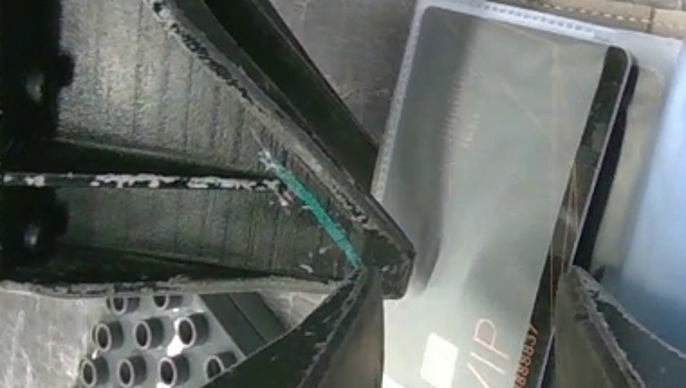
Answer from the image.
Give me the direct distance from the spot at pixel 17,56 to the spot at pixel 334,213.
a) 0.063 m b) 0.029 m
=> a)
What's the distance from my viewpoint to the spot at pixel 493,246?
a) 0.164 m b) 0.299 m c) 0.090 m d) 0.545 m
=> a)
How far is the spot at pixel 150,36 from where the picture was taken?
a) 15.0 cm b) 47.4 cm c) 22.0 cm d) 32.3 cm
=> a)
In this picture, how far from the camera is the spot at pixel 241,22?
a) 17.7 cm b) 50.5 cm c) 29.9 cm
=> a)
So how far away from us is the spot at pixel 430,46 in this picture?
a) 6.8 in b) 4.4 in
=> a)
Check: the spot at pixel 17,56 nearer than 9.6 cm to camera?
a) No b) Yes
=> a)
